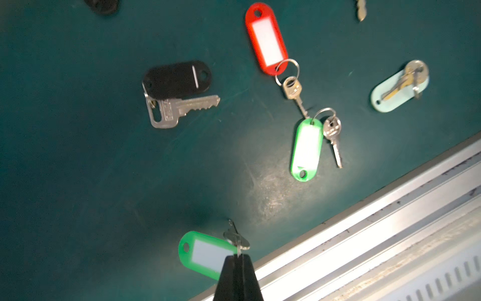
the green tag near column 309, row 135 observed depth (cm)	13.5
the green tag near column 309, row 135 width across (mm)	22
